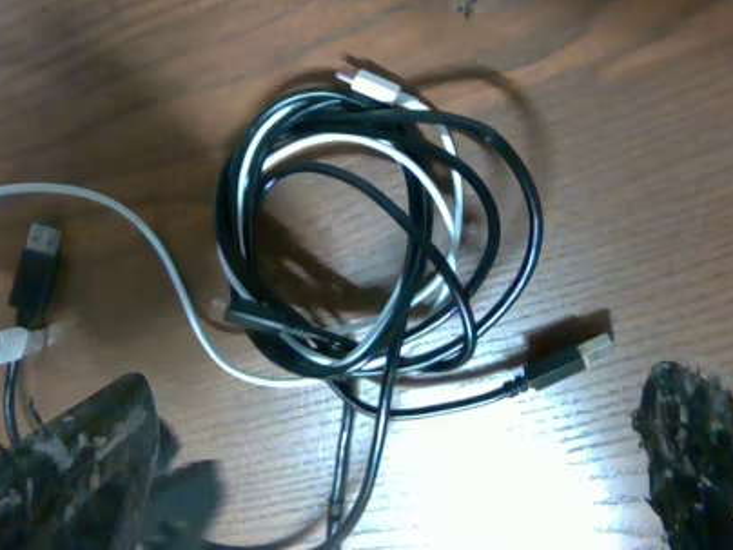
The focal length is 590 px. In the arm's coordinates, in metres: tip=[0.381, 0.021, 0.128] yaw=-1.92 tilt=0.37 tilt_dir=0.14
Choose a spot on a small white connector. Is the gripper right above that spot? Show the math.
Small white connector: pixel (17, 342)
Spot straight below the gripper: (443, 292)
Gap right in the image ≈ -0.191 m
Gap up in the image ≈ -0.036 m
Image right, in the arm's axes = (cos(yaw), sin(yaw)) = (cos(-1.92), sin(-1.92)) = (-0.342, -0.940)
Image up, in the arm's axes = (-sin(yaw), cos(yaw)) = (0.940, -0.342)
Move = gap right × image right + gap up × image up = -0.191 × (-0.342, -0.940) + (-0.036) × (0.940, -0.342) = (0.031, 0.192) m
New position = tip + move = (0.381, 0.021) + (0.031, 0.192) = (0.412, 0.213) m
Length of the move = √(0.031² + 0.192²) = 0.194 m
Lined up (within 0.02 m)? 0.194 ≥ 0.02, so no
